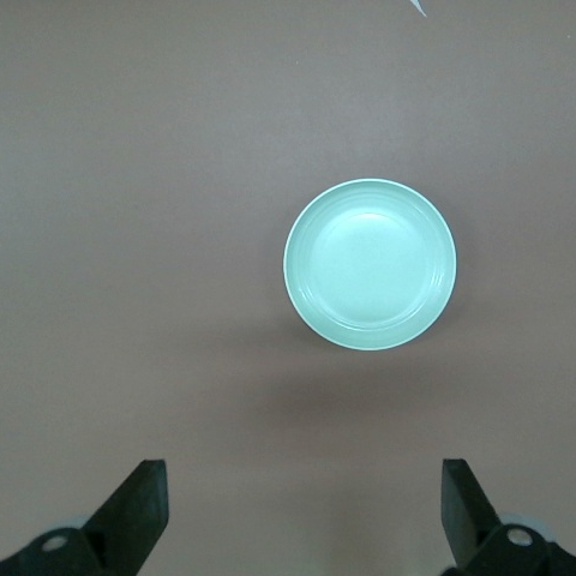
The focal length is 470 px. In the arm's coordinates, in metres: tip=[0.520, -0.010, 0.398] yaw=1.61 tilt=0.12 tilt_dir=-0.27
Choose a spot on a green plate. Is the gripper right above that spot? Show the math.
Green plate: at (370, 258)
Going straight down, the gripper lands at: (338, 278)
Error right in the image ≈ 0.038 m
Error up in the image ≈ 0.024 m
Image right, in the arm's axes = (cos(yaw), sin(yaw)) = (cos(1.61), sin(1.61)) = (-0.039, 0.999)
Image up, in the arm's axes = (-sin(yaw), cos(yaw)) = (-0.999, -0.039)
Move = error right · image right + error up · image up = 0.038 · (-0.039, 0.999) + 0.024 · (-0.999, -0.039) = (-0.025, 0.037) m
Goal = tip + move = (0.520, -0.010) + (-0.025, 0.037) = (0.495, 0.027) m
Distance to move = √((-0.025)² + 0.037²) = 0.045 m
Lined up (within 0.02 m)? 0.045 ≥ 0.02, so no
